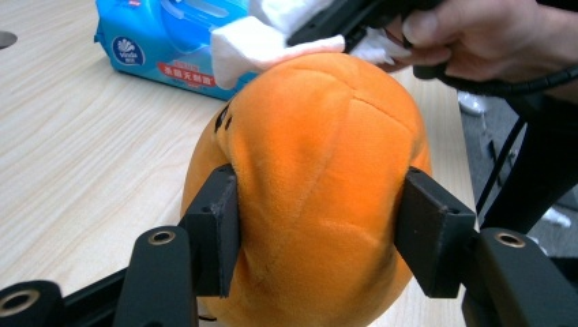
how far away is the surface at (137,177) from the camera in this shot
22.6 centimetres
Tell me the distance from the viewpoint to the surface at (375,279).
8.4 centimetres
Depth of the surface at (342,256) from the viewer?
7.8 centimetres
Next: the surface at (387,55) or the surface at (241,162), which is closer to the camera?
the surface at (241,162)
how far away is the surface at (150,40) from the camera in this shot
26.5 centimetres
